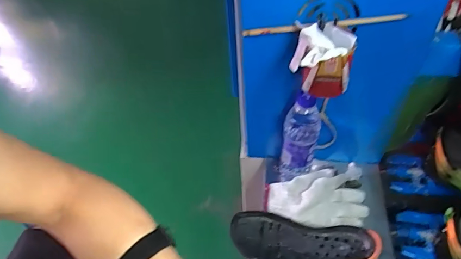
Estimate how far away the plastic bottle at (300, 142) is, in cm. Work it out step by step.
Opposite edges: (300, 92), (291, 179)
Actual size: about 15.9 cm
Size in the image = sqrt((300 - 291)^2 + (179 - 92)^2) = 87 px
Focal length: about 380 px
Depth = focal length * actual size / size in the image = 380 * 15.9 / 87 = 69.4 cm
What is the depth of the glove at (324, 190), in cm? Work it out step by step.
Opposite edges: (267, 210), (365, 192)
Actual size: about 18.6 cm
Size in the image = sqrt((365 - 267)^2 + (210 - 192)^2) = 100 px
Depth = focal length * actual size / size in the image = 380 * 18.6 / 100 = 70.7 cm
